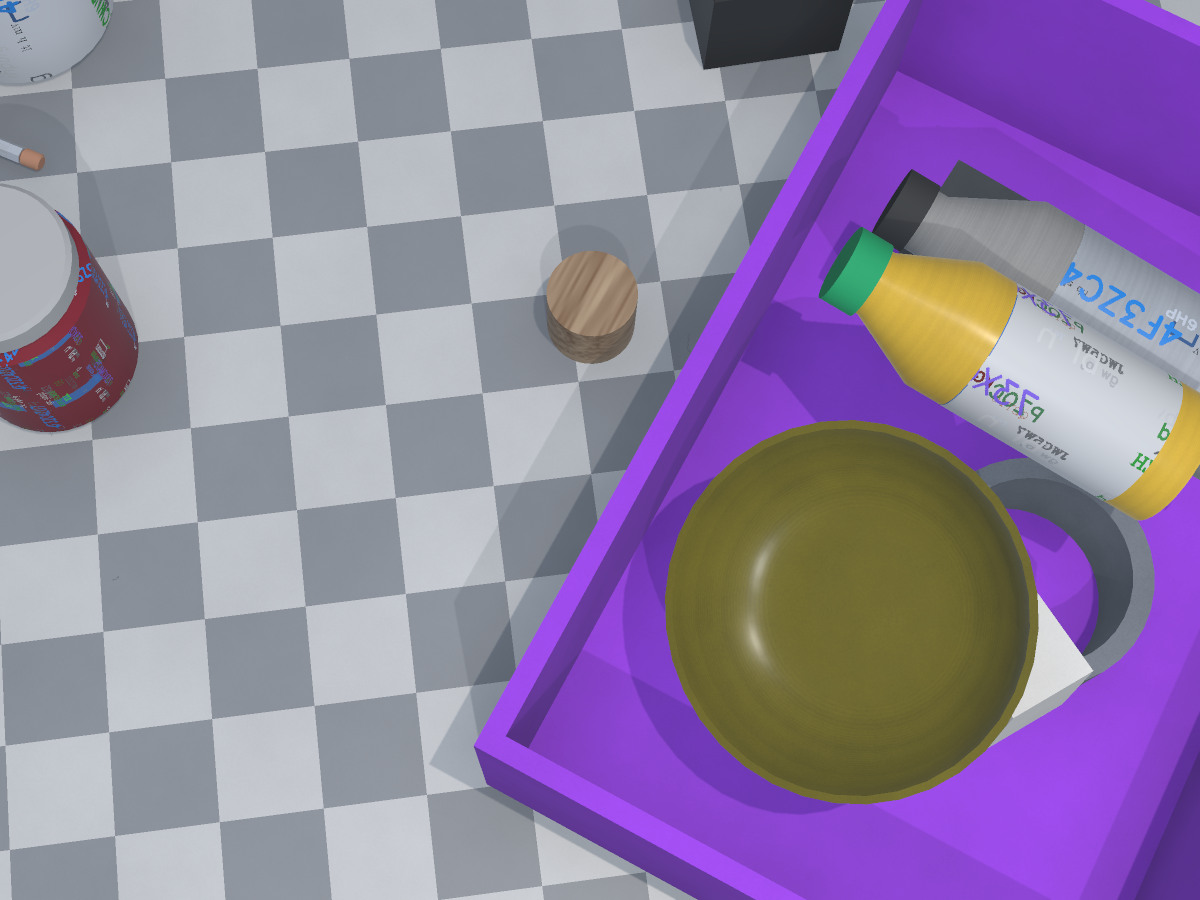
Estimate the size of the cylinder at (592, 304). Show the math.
True span ~ 4.9 cm
Endpoints: (592, 251), (592, 363)
Span in the image = 363 - 251 = 112 px
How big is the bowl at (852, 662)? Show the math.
True span ~ 13.6 cm
Endpoints: (852, 420), (852, 803)
Span in the image = 803 - 420 = 383 px
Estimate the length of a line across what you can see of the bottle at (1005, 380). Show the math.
True span ~ 5.1 cm
Endpoints: (978, 427), (1051, 304)
Span in the image = sqrt((1051 - 978)**2 + (427 - 304)**2) = 143 px
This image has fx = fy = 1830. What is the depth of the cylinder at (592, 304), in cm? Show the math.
Distance = focal length * true span / span in the image = 1830 * 4.9 / 112 = 80.1 cm
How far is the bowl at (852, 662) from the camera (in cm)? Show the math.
Distance = focal length * true span / span in the image = 1830 * 13.6 / 383 = 65.0 cm
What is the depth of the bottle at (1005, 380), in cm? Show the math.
Distance = focal length * true span / span in the image = 1830 * 5.1 / 143 = 65.3 cm
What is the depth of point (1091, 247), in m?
0.700
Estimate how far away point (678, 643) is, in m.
0.679
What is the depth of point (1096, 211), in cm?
82.2
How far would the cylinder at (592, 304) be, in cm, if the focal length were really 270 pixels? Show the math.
Distance = focal length * true span / span in the image = 270 * 4.9 / 112 = 11.8 cm
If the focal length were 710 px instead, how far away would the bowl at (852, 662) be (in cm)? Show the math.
Distance = focal length * true span / span in the image = 710 * 13.6 / 383 = 25.2 cm
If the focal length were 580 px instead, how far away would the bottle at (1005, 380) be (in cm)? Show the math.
Distance = focal length * true span / span in the image = 580 * 5.1 / 143 = 20.7 cm
